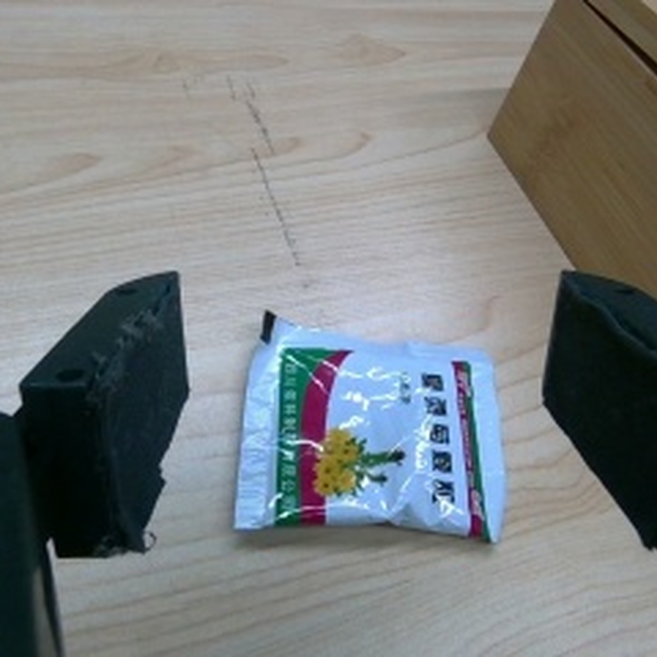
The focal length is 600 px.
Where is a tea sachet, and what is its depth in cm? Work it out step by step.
Pixel: (365, 442)
Edges: (243, 421), (500, 432)
Size in the image = √((500 - 243)² + (432 - 421)²) = 257 px
Real size ≈ 8.1 cm
Depth = focal length · real size / size in the image = 600 · 8.1 / 257 = 18.9 cm
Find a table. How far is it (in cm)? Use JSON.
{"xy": [23, 165], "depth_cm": 22.1}
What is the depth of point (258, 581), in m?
0.159
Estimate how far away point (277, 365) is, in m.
0.188
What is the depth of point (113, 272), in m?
0.203
